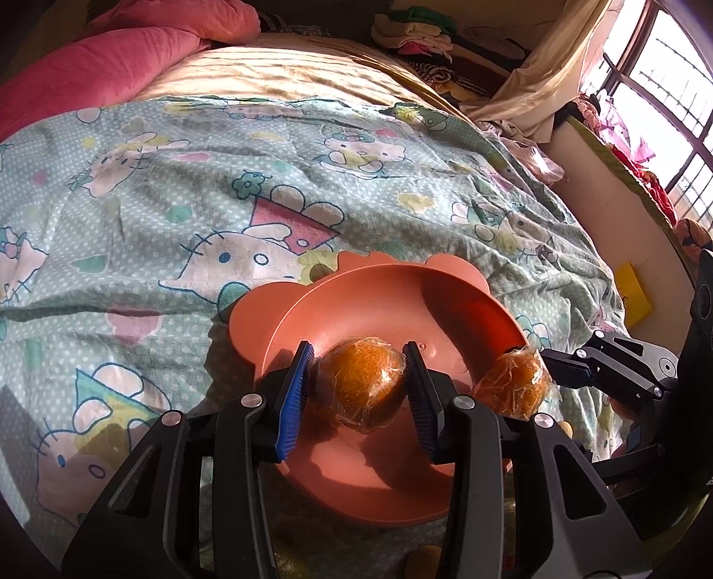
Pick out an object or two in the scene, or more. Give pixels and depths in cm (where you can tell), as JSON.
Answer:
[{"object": "cream curtain", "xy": [548, 80]}, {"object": "orange-pink bowl", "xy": [468, 311], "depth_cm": 16.7}, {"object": "bed", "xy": [133, 214], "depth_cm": 13.2}, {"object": "yellow card", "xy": [635, 293]}, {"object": "striped beige sheet", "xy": [285, 71], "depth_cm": 41.7}, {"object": "window", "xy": [669, 89]}]

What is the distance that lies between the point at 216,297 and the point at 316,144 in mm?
198

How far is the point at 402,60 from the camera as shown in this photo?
105.6 centimetres

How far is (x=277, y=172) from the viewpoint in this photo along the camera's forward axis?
0.20 metres

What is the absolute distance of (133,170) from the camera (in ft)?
0.50

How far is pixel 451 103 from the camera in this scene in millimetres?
1173

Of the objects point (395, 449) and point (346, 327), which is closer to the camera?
point (395, 449)

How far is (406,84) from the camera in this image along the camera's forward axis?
57.1 cm

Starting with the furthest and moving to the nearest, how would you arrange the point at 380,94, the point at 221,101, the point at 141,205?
the point at 380,94
the point at 221,101
the point at 141,205

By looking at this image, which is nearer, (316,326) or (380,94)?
(316,326)

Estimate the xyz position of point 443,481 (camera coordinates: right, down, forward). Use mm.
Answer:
(42, 94, 102)

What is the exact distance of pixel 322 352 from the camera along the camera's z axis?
0.13 metres

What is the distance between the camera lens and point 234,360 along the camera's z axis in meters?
0.12

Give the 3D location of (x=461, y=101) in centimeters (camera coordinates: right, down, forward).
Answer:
(57.4, -99.9, 117.4)

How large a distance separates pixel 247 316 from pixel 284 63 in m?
0.62

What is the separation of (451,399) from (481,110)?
5.035ft

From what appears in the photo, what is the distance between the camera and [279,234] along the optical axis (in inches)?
6.51
